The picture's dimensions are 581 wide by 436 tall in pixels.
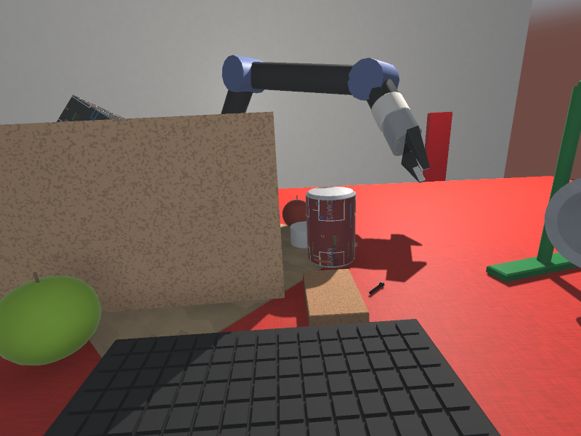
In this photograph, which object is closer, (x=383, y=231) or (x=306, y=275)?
(x=306, y=275)

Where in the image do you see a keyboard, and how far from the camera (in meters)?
(277,386), 0.230 meters

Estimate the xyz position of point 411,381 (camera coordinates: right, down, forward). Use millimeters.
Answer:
(91, 123, 224)

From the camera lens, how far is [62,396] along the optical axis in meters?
0.25

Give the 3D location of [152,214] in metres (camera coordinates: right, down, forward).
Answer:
(-0.153, -0.004, 0.330)

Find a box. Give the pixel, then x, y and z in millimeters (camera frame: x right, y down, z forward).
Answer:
[332,298], at (47, 89, 331)

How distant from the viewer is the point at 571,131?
1.169 ft

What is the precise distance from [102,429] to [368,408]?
0.18m

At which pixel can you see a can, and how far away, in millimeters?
(330, 226), 420 millimeters

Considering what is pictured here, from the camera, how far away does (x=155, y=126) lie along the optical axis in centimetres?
30.4

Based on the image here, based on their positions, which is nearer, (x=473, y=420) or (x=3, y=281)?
(x=473, y=420)

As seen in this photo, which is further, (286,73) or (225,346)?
(286,73)

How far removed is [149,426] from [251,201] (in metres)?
0.21

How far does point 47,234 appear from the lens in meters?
0.33

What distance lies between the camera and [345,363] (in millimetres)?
248

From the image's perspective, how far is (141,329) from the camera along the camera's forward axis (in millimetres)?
327

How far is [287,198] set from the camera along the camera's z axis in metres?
0.90

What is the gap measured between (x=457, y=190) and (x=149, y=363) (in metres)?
0.91

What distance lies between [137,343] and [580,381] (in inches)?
15.02

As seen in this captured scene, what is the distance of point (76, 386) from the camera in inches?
10.16
